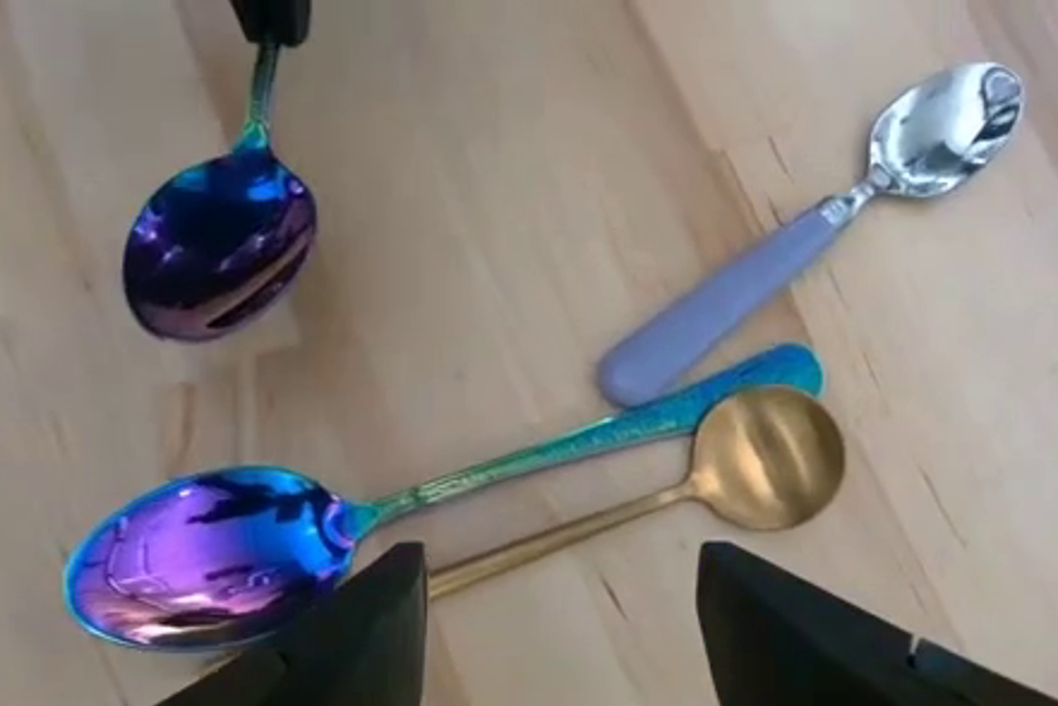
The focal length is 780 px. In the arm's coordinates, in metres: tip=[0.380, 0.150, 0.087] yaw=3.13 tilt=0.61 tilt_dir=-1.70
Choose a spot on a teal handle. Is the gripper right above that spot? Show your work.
Teal handle: pixel (368, 519)
Spot straight below the gripper: (510, 597)
Error right in the picture ≈ -0.037 m
Error up in the picture ≈ 0.020 m
Picture right, in the arm's axes = (cos(yaw), sin(yaw)) = (cos(3.13), sin(3.13)) = (-1.000, 0.012)
Picture up, in the arm's axes = (-sin(yaw), cos(yaw)) = (-0.012, -1.000)
Move = error right × picture right + error up × picture up = -0.037 × (-1.000, 0.012) + 0.020 × (-0.012, -1.000) = (0.037, -0.020) m
Target = tip + move = (0.380, 0.150) + (0.037, -0.020) = (0.417, 0.130) m
Distance to move = √(0.037² + (-0.020)²) = 0.042 m
Lined up (within 0.02 m)? 0.042 ≥ 0.02, so no
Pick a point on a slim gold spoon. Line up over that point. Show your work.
Slim gold spoon: pixel (701, 488)
Spot straight below the gripper: (510, 597)
Error right in the picture ≈ 0.053 m
Error up in the picture ≈ 0.030 m
Picture right, in the arm's axes = (cos(yaw), sin(yaw)) = (cos(3.13), sin(3.13)) = (-1.000, 0.012)
Picture up, in the arm's axes = (-sin(yaw), cos(yaw)) = (-0.012, -1.000)
Move = error right × picture right + error up × picture up = 0.053 × (-1.000, 0.012) + 0.030 × (-0.012, -1.000) = (-0.053, -0.029) m
Target = tip + move = (0.380, 0.150) + (-0.053, -0.029) = (0.327, 0.121) m
Distance to move = √((-0.053)² + (-0.029)²) = 0.060 m
Lined up to begin with (within 0.02 m)? 0.060 ≥ 0.02, so no
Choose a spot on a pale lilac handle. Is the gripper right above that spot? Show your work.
Pale lilac handle: pixel (728, 306)
Spot straight below the gripper: (510, 597)
Error right in the picture ≈ 0.063 m
Error up in the picture ≈ 0.083 m
Picture right, in the arm's axes = (cos(yaw), sin(yaw)) = (cos(3.13), sin(3.13)) = (-1.000, 0.012)
Picture up, in the arm's axes = (-sin(yaw), cos(yaw)) = (-0.012, -1.000)
Move = error right × picture right + error up × picture up = 0.063 × (-1.000, 0.012) + 0.083 × (-0.012, -1.000) = (-0.064, -0.082) m
Target = tip + move = (0.380, 0.150) + (-0.064, -0.082) = (0.316, 0.068) m
Distance to move = √((-0.064)² + (-0.082)²) = 0.104 m
Lined up (within 0.02 m)? 0.104 ≥ 0.02, so no
